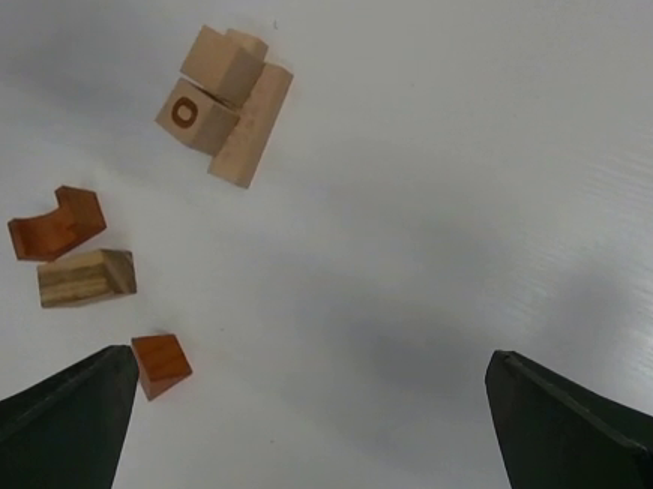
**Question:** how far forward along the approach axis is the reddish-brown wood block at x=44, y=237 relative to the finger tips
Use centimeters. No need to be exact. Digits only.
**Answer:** 22

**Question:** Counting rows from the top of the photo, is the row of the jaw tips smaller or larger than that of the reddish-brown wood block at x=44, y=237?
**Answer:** larger

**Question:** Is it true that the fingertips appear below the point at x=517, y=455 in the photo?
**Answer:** no

